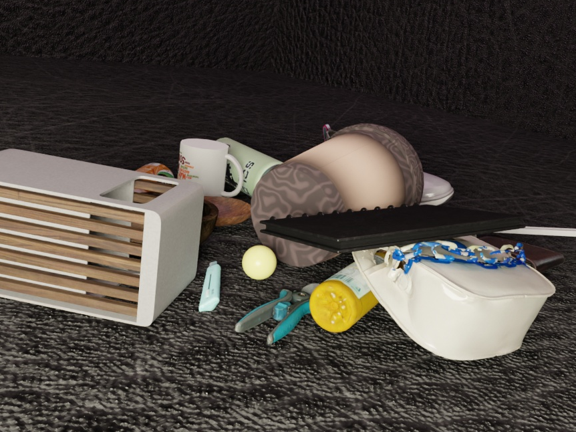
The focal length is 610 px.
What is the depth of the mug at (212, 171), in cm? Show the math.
Edges: (178, 170), (243, 170)
True span ~ 10.4 cm
Apparent span = 243 - 178 = 65 px
Distance from the camera = focal length * true span / apparent span = 610 * 10.4 / 65 = 97.6 cm
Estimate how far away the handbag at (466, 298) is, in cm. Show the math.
Edges: (357, 267), (555, 286)
True span ~ 21.5 cm
Apparent span = sqrt((555 - 357)**2 + (286 - 267)**2) = 199 px
Distance from the camera = focal length * true span / apparent span = 610 * 21.5 / 199 = 65.9 cm
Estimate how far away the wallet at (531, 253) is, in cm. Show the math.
Edges: (478, 237), (562, 262)
True span ~ 13.3 cm
Apparent span = sqrt((562 - 478)**2 + (262 - 237)**2) = 88 px
Distance from the camera = focal length * true span / apparent span = 610 * 13.3 / 88 = 92.2 cm
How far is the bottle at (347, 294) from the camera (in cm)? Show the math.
Edges: (313, 318), (367, 284)
True span ~ 7.2 cm
Apparent span = sqrt((367 - 313)**2 + (318 - 284)**2) = 64 px
Distance from the camera = focal length * true span / apparent span = 610 * 7.2 / 64 = 68.6 cm
